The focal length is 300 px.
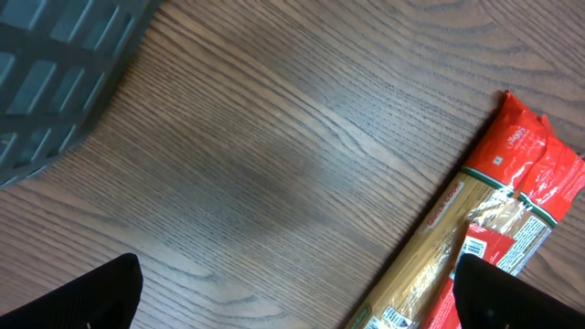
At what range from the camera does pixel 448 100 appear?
0.760 feet

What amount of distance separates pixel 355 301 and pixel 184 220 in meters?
0.160

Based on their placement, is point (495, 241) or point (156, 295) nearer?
point (495, 241)

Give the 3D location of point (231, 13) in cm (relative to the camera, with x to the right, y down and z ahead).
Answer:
(-4.5, -11.1, 21.4)

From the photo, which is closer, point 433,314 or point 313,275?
point 433,314

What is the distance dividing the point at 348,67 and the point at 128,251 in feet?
0.751

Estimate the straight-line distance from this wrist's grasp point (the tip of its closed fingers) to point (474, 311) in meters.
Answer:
0.053

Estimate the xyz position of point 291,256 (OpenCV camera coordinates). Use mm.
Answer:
(-2, 76, 247)

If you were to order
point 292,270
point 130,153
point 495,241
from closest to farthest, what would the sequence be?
point 495,241
point 130,153
point 292,270

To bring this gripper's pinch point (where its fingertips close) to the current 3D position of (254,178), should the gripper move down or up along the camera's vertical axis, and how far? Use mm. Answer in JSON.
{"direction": "up", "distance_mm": 23}

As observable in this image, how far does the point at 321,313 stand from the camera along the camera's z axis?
0.842 ft

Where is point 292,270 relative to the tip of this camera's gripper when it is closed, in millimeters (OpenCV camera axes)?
(-1, 54, 154)

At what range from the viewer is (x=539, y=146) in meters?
0.209

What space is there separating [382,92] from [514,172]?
10.9 centimetres

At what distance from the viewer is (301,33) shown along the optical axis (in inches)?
8.61

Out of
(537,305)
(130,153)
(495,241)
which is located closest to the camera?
(537,305)

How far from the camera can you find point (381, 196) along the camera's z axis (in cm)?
24.2

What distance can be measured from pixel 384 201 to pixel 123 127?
0.212m

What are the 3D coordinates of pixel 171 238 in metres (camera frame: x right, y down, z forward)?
(-0.100, 0.060, 0.240)

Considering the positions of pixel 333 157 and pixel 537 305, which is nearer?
pixel 537 305

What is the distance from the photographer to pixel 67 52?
0.142 metres

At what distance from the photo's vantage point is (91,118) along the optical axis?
21.1 cm

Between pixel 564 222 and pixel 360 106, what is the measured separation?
0.206 meters

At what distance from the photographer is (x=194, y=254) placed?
0.798 ft

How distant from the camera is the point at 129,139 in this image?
0.226 meters

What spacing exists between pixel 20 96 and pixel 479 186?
273mm

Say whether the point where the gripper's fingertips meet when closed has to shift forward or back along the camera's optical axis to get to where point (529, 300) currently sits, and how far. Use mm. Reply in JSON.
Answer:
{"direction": "back", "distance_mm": 30}
